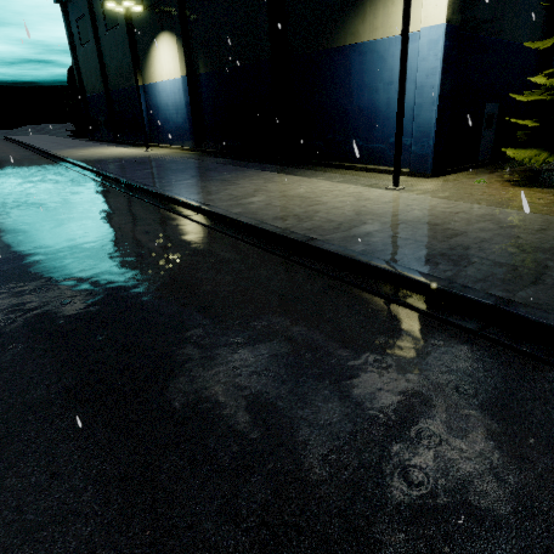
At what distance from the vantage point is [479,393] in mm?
3754

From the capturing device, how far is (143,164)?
832 inches

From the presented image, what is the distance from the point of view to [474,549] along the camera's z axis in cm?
245

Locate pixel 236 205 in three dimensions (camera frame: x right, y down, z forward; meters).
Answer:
(-1.10, -1.98, 10.87)

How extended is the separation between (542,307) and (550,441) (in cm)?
210

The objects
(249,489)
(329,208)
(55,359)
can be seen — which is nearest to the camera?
(249,489)

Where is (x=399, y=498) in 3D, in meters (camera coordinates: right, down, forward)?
(0.90, 1.61, 2.81)

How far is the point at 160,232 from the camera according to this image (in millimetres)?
9677

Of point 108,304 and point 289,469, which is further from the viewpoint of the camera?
point 108,304

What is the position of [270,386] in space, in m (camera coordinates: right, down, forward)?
(-0.06, 1.14, 4.07)

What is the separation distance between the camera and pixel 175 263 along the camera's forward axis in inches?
301

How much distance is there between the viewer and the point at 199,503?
2920mm

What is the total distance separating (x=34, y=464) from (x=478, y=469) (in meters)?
3.58

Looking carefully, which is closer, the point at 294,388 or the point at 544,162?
the point at 294,388

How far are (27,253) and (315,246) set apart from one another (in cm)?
617

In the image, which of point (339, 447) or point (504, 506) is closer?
point (504, 506)

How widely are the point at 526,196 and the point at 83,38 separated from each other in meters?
51.6

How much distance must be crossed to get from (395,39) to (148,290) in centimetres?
1435

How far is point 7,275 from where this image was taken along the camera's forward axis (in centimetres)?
750

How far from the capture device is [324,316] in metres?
5.36

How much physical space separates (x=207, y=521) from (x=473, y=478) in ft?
6.54

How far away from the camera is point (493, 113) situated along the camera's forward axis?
687 inches

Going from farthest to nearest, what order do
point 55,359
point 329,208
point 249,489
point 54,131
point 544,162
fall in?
1. point 54,131
2. point 544,162
3. point 329,208
4. point 55,359
5. point 249,489
